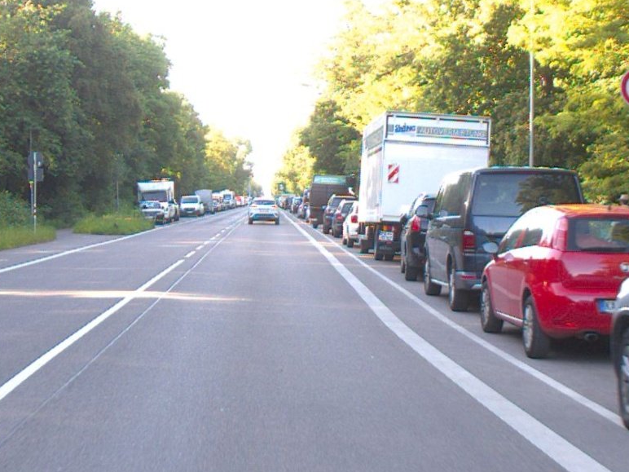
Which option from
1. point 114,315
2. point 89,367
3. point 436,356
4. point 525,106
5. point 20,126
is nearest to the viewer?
point 89,367

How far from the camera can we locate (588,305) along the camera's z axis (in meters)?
12.8

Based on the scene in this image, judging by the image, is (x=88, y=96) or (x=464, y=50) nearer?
(x=464, y=50)

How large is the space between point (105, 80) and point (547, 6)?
139ft

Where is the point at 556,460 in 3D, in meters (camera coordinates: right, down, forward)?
(1.46, 1.29, 8.09)

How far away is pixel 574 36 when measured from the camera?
38.4 metres

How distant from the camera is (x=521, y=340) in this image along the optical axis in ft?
49.5

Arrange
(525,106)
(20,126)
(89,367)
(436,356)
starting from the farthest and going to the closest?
(20,126) → (525,106) → (436,356) → (89,367)

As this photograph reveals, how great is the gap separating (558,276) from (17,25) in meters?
57.7

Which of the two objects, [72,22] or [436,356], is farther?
[72,22]

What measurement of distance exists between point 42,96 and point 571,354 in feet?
200

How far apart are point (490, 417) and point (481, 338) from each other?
548 centimetres

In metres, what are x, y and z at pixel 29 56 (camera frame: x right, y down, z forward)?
(-15.91, -9.56, 72.64)

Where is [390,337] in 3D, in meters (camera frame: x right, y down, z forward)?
(0.86, 1.09, 15.00)

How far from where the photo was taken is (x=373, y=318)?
17374 mm

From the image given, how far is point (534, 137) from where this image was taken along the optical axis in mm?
44513

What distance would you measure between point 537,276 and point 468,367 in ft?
4.59

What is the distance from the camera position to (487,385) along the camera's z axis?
1123 centimetres

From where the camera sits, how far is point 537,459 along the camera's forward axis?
8082 millimetres

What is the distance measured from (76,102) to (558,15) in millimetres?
40393

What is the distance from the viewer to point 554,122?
135ft

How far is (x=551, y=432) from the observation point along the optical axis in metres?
9.06

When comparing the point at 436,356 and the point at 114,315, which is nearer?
the point at 436,356
